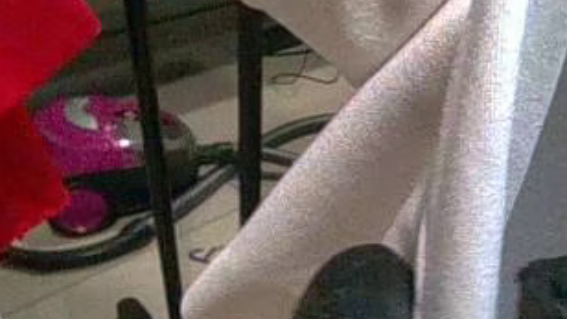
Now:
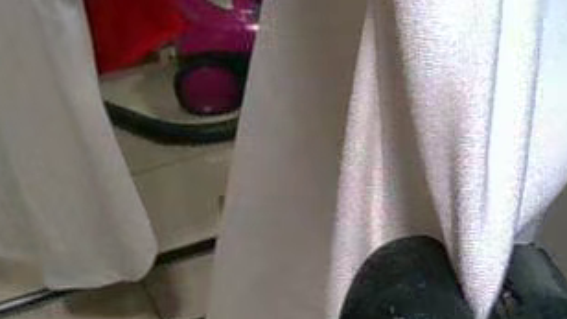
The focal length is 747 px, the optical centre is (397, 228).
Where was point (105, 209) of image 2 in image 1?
out of view
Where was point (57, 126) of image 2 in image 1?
out of view
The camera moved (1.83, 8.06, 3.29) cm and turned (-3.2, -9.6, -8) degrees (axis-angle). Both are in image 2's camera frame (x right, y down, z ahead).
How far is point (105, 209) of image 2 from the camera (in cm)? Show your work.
Match in image 1: out of view, so can't triangulate
Depth by eye ≈ 73.3 cm
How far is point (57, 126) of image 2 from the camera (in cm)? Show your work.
Match in image 1: out of view, so can't triangulate
Depth by eye ≈ 66.7 cm
